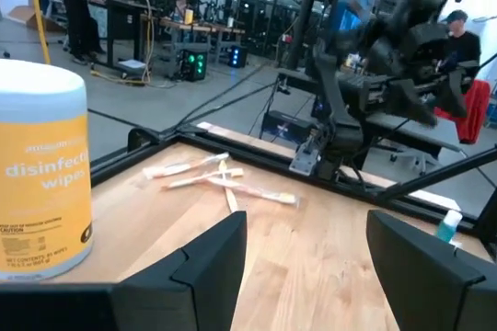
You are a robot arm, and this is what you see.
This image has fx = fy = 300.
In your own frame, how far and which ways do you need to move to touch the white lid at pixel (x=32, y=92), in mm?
Left 216mm, up 31mm, forward 157mm
